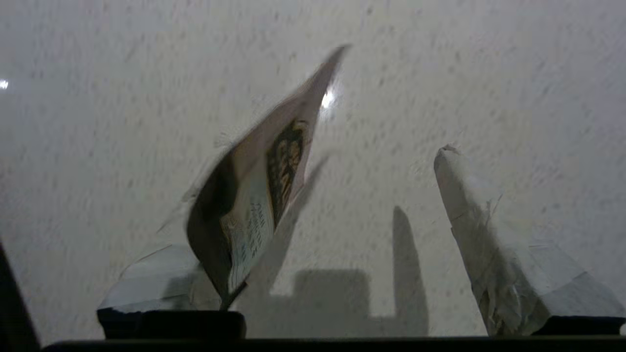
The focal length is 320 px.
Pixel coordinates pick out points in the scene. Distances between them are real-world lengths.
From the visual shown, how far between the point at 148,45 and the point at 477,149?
22.3 centimetres

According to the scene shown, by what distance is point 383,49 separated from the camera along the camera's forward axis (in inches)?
8.08

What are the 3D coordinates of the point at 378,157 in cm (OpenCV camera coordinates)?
(4.0, -1.3, 20.1)

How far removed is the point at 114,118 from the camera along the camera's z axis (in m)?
0.20

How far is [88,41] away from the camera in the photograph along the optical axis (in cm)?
20.7

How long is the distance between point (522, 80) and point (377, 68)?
0.09m

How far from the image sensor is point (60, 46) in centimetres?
20.7

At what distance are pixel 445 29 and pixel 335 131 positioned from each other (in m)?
0.10

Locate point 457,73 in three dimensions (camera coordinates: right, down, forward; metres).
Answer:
(0.091, -0.068, 0.204)

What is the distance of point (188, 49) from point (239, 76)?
3.9 centimetres

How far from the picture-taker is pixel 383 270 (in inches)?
7.79

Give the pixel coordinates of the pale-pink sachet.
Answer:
(264, 180)

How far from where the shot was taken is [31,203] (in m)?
0.20

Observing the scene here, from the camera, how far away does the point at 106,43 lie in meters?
0.21

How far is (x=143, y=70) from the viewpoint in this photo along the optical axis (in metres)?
0.21
